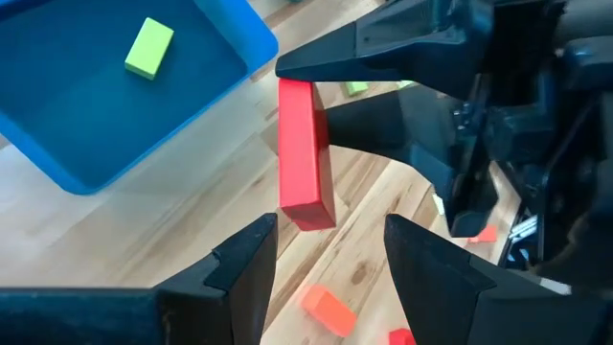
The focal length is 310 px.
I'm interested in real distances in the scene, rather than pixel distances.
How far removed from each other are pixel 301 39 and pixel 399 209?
0.987 feet

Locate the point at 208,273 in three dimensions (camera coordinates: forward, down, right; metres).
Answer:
(0.064, 0.020, -0.021)

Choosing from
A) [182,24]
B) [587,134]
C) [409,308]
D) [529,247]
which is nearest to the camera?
[409,308]

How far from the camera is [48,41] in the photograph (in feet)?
0.975

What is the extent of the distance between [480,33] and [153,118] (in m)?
0.324

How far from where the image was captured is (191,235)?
33.8 centimetres

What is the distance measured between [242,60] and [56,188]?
0.247 m

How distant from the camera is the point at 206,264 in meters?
0.068

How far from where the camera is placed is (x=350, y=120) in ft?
0.543

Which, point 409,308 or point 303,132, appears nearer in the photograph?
point 409,308

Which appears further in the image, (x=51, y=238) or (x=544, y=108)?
(x=51, y=238)

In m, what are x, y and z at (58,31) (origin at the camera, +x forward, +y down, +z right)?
(0.303, -0.143, -0.246)

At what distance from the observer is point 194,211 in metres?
0.343

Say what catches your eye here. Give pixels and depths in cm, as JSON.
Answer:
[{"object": "bar", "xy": [303, 152], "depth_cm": 11.9}, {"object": "yellow-green block", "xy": [150, 47], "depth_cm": 32.8}]

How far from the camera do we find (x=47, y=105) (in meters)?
0.290

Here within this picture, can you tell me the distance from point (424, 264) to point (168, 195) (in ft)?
1.022

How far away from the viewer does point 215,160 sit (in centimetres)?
36.3

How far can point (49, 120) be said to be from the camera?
28.9cm
